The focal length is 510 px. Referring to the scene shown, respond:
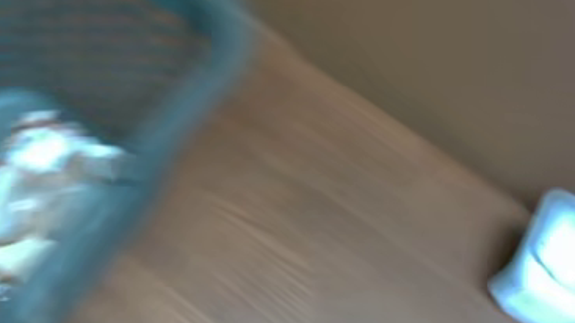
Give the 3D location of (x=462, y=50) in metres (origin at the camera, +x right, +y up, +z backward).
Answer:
(0.201, 0.129, -0.630)

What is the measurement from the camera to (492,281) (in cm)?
63.1

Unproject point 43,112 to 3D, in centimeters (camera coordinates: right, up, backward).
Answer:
(-26.6, 5.4, -52.4)

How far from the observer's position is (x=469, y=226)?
0.670m

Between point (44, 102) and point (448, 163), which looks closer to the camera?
point (44, 102)

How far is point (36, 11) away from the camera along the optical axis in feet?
1.466

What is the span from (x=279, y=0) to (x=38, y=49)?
0.363m

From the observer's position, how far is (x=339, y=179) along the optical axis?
65.0 centimetres

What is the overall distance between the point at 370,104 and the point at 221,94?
1.453 ft

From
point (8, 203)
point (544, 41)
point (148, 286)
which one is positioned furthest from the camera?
point (544, 41)

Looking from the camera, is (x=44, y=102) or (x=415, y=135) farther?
(x=415, y=135)

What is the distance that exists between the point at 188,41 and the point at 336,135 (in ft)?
1.099

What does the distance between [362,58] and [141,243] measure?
390mm

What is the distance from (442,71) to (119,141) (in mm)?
402

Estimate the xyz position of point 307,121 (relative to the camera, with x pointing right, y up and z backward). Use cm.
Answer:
(2.4, 5.2, -68.3)

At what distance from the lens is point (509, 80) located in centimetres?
62.2

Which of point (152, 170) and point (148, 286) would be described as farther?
point (148, 286)

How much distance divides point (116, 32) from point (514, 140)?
1.628ft

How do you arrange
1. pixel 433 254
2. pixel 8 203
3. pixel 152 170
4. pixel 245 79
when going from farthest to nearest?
pixel 245 79 > pixel 433 254 > pixel 8 203 > pixel 152 170

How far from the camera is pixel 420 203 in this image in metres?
0.667

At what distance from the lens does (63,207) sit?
1.517ft

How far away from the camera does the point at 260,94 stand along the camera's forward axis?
0.683 m

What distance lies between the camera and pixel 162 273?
1.716ft
